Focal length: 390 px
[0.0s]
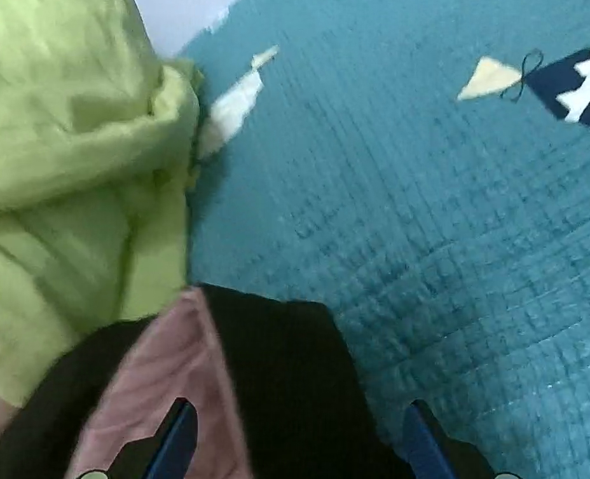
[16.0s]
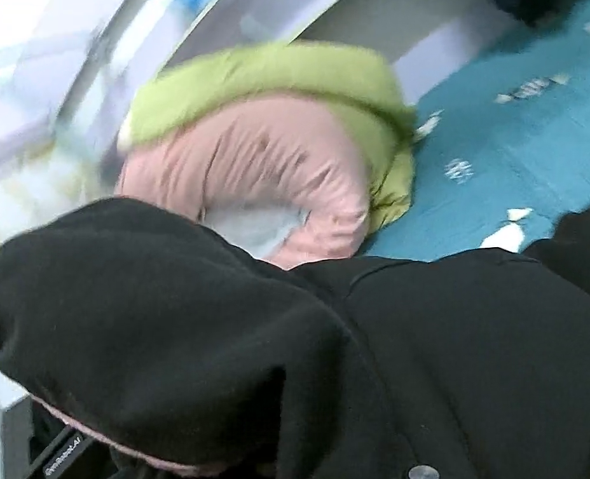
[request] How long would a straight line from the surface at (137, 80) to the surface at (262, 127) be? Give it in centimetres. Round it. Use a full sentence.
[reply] distance from the surface at (137, 80) to the surface at (262, 127) is roughly 81 centimeters
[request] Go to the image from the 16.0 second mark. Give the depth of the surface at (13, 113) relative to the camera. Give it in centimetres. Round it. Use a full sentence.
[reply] The camera's distance to the surface at (13, 113) comes out to 122 centimeters.
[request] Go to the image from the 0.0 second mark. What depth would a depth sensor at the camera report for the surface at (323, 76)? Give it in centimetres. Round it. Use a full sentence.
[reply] Along the camera's viewing axis, the surface at (323, 76) is 24 centimeters out.
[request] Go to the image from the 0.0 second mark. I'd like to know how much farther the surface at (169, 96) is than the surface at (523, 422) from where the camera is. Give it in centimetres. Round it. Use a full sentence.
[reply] The surface at (169, 96) is farther from the camera than the surface at (523, 422) by 14 centimeters.
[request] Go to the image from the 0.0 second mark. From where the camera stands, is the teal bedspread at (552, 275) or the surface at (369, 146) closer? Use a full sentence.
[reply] Comparing how far the teal bedspread at (552, 275) and the surface at (369, 146) are from the camera, the nearer is the teal bedspread at (552, 275).
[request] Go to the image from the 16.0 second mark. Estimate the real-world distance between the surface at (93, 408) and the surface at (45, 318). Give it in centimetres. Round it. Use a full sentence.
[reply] distance from the surface at (93, 408) to the surface at (45, 318) is roughly 2 centimeters
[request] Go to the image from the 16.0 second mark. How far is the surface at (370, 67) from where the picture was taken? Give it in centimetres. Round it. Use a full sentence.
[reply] The estimated depth of the surface at (370, 67) from the camera is 93 centimeters.
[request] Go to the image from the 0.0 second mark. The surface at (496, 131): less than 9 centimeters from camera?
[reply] No.
